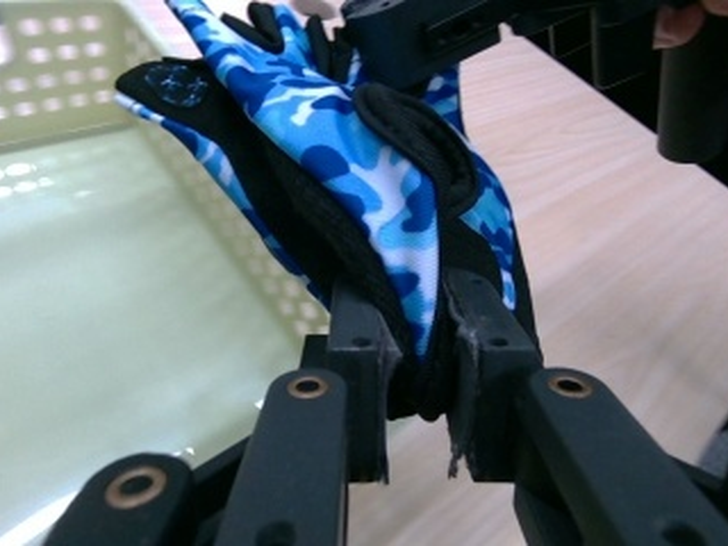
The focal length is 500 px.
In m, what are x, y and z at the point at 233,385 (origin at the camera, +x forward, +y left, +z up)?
(0.245, 0.065, -0.056)

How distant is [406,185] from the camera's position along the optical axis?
9.0 centimetres

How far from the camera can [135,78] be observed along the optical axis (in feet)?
0.324

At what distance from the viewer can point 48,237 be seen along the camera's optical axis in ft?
0.885

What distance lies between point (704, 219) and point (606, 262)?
0.509ft

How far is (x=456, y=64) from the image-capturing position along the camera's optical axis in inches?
5.86

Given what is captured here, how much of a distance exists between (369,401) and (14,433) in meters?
0.205

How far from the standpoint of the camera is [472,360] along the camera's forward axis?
0.076m

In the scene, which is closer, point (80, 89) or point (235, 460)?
point (235, 460)

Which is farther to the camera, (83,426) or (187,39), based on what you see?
(187,39)

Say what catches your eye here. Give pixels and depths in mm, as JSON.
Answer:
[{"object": "blue camouflage glove", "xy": [369, 171], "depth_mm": 91}, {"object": "pale green basket", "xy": [58, 283], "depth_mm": 255}, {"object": "wooden table", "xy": [626, 262], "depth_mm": 387}]

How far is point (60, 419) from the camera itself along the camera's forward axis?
0.709 feet

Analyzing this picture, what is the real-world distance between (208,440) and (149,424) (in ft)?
0.090

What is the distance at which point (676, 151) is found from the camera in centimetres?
19.5

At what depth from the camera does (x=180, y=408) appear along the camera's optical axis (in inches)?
9.15

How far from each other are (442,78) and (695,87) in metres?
0.099

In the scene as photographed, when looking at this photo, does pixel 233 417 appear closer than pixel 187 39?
Yes

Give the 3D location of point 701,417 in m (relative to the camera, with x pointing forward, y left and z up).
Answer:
(0.311, -0.216, -0.093)
